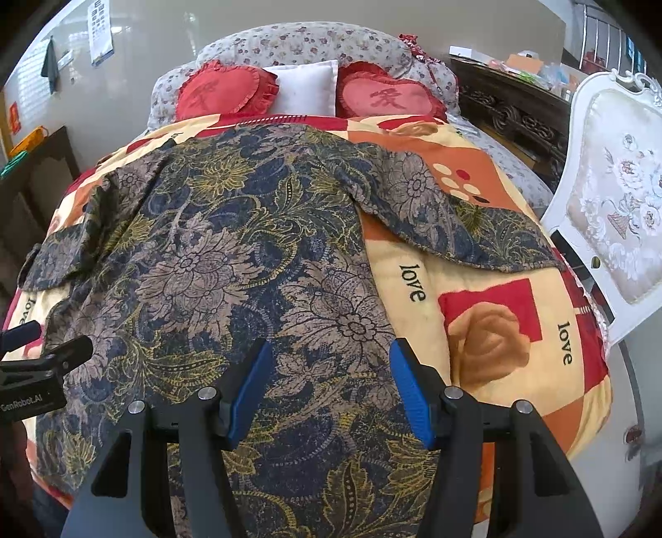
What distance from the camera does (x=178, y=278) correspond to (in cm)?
23.4

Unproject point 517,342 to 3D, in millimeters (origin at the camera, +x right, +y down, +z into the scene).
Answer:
(212, 73, 227)

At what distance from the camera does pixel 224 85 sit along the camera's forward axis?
1.924ft

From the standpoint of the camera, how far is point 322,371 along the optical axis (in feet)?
0.606

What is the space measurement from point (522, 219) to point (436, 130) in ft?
0.963

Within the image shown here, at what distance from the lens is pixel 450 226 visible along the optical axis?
0.288 m

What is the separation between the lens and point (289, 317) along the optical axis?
214 mm

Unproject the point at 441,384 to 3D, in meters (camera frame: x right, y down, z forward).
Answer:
(0.038, 0.037, 0.077)

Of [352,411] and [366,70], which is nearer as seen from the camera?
[352,411]

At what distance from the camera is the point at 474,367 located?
0.229m

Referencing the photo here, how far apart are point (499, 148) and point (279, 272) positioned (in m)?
0.914

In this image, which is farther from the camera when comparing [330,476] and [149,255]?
[149,255]

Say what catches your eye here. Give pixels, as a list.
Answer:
- white upholstered chair [612,206]

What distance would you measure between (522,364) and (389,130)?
0.536m

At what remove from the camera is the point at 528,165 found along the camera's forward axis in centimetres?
77.7

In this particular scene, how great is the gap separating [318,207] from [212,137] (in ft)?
0.929

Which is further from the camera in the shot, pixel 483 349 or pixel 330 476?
pixel 483 349

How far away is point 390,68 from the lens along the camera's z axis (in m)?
0.741
